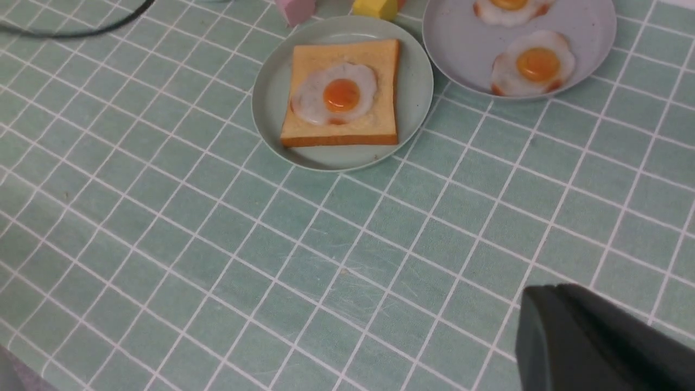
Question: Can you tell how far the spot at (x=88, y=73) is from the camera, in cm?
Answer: I'd estimate 60.6 centimeters.

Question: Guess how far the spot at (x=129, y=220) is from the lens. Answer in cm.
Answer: Close to 50.9 centimeters.

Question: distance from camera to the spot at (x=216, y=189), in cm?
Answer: Approximately 50.6 centimeters.

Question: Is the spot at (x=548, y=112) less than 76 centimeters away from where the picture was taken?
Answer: yes

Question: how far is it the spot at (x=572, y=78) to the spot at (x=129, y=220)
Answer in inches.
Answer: approx 18.2 inches

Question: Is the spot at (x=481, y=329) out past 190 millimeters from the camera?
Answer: yes

